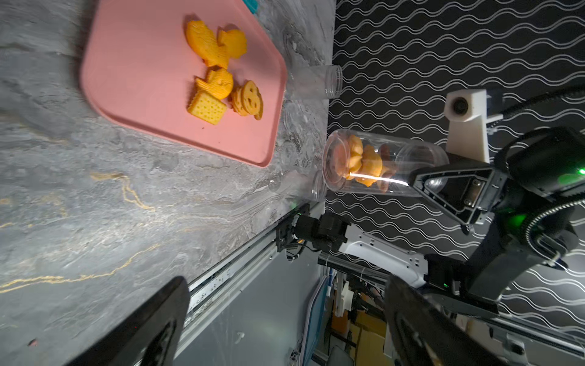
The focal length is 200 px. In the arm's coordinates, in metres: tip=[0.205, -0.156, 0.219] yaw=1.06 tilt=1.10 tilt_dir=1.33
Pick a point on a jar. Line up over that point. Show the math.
Jar: pixel (370, 163)
Going straight down, the gripper lands at: (89, 206)
Error right in the image ≈ 0.166 m
Error up in the image ≈ 0.030 m
Image right, in the arm's axes = (cos(yaw), sin(yaw)) = (cos(1.06), sin(1.06)) = (0.489, 0.872)
Image up, in the arm's axes = (-sin(yaw), cos(yaw)) = (-0.872, 0.489)
Move = error right · image right + error up · image up = 0.166 · (0.489, 0.872) + 0.030 · (-0.872, 0.489) = (0.055, 0.159) m
New position = tip + move = (0.205, -0.156) + (0.055, 0.159) = (0.260, 0.003) m
Distance to move = √(0.055² + 0.159²) = 0.168 m
Lined up to begin with (within 0.02 m)? 0.168 ≥ 0.02, so no
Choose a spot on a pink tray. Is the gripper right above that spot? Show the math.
Pink tray: pixel (141, 67)
Going straight down, the gripper lands at: (89, 206)
Error right in the image ≈ 0.059 m
Error up in the image ≈ 0.122 m
Image right, in the arm's axes = (cos(yaw), sin(yaw)) = (cos(1.06), sin(1.06)) = (0.489, 0.872)
Image up, in the arm's axes = (-sin(yaw), cos(yaw)) = (-0.872, 0.489)
Move = error right · image right + error up · image up = 0.059 · (0.489, 0.872) + 0.122 · (-0.872, 0.489) = (-0.078, 0.111) m
New position = tip + move = (0.205, -0.156) + (-0.078, 0.111) = (0.127, -0.045) m
Distance to move = √((-0.078)² + 0.111²) = 0.136 m
Lined up (within 0.02 m)? 0.136 ≥ 0.02, so no
